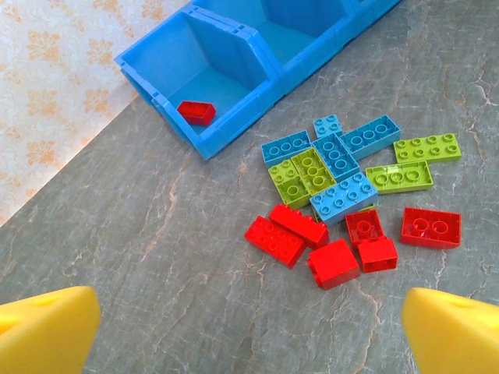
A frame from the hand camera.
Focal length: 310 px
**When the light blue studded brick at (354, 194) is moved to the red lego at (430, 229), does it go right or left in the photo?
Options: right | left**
right

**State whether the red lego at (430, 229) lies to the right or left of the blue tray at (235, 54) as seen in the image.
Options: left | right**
right

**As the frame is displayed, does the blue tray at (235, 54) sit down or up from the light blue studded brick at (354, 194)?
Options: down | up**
up

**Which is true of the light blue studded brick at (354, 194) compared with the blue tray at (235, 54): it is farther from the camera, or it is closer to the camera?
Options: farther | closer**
closer

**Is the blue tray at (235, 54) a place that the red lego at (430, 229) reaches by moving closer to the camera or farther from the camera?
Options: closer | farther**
farther

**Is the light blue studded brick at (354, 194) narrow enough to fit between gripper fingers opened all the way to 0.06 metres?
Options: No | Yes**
Yes

